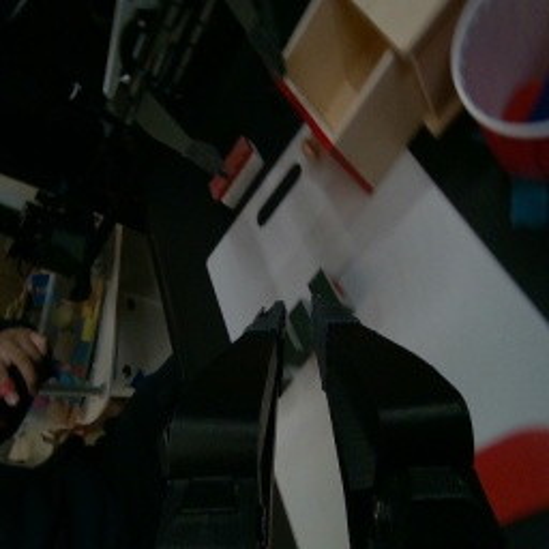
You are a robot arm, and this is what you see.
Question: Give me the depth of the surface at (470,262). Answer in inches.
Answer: The camera is separated from the surface at (470,262) by 11.2 inches.

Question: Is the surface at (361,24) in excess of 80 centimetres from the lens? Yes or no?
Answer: No

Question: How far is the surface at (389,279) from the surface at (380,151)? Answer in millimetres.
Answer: Between the surface at (389,279) and the surface at (380,151), the distance is 93 millimetres.

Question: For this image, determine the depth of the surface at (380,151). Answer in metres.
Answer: Relative to the camera, the surface at (380,151) sits at a depth of 0.321 metres.

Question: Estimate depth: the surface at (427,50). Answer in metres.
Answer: Relative to the camera, the surface at (427,50) sits at a depth of 0.265 metres.

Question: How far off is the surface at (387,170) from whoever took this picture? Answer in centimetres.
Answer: Seen from the camera, the surface at (387,170) lies at a depth of 34.0 centimetres.

